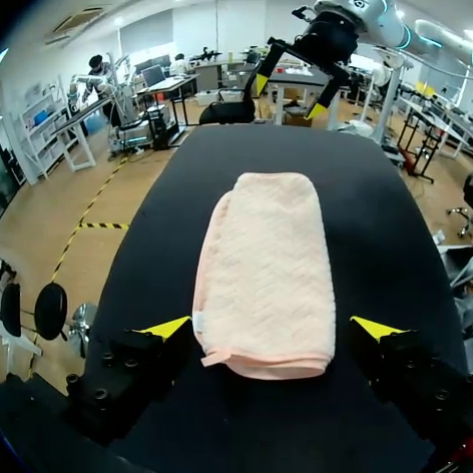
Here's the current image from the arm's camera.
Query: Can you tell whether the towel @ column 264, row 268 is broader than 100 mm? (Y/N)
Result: Y
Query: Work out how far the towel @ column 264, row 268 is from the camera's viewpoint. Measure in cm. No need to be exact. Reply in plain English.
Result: Measured from the camera, the towel @ column 264, row 268 is 31 cm away.
